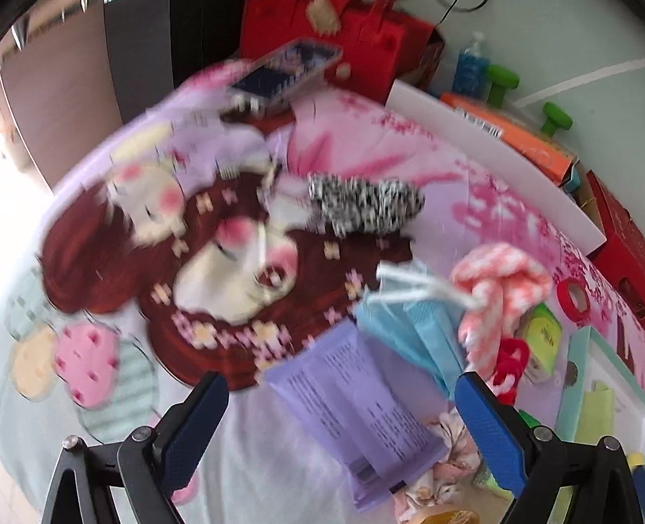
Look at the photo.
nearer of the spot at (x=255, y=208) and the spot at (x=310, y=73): the spot at (x=255, y=208)
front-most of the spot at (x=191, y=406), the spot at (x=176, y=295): the spot at (x=191, y=406)
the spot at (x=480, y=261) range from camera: 0.168 meters
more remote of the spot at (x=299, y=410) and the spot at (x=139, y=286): the spot at (x=139, y=286)
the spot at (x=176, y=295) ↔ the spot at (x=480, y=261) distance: 0.204 meters
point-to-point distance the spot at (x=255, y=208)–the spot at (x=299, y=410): 0.149 meters
